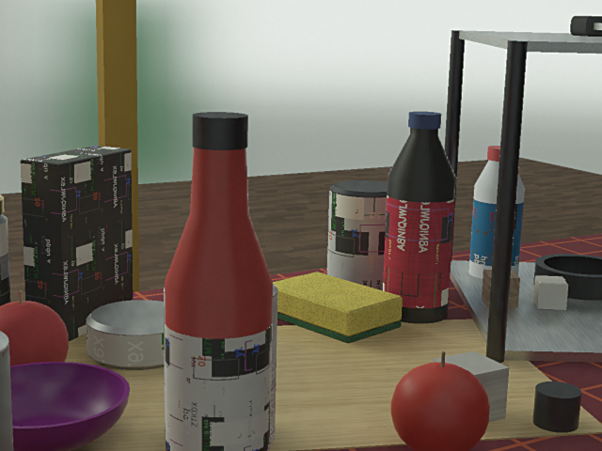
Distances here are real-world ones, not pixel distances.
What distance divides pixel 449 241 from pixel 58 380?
38.9cm

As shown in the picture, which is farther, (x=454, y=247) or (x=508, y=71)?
(x=454, y=247)

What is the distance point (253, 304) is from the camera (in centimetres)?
53.5

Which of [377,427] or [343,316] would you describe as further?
[343,316]

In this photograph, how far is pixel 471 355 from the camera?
2.411 feet

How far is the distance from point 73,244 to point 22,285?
2.87m

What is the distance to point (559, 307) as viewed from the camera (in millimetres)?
952

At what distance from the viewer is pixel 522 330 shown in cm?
89.2

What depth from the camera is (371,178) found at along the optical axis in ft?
19.65

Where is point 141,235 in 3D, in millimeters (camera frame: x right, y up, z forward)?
(-702, -43, 4393)

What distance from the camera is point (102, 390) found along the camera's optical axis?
70.2cm

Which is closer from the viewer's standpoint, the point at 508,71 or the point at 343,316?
the point at 508,71

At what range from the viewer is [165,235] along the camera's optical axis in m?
4.40

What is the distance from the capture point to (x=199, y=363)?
53.5 cm

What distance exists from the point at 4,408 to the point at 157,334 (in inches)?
12.66

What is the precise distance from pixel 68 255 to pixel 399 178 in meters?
0.30

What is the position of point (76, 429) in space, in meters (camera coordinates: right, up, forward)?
(-0.139, -0.127, 0.618)

